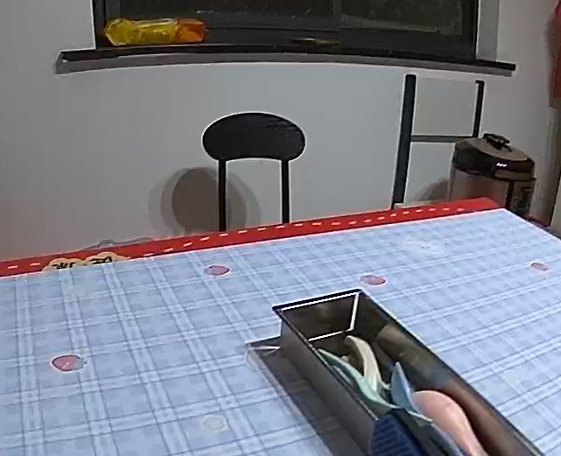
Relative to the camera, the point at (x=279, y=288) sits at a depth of 59.2 centimetres.
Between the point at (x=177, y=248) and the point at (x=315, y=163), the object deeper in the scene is the point at (x=315, y=163).
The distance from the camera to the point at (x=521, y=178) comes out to 149.2 centimetres.
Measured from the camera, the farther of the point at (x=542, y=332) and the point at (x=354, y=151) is the point at (x=354, y=151).
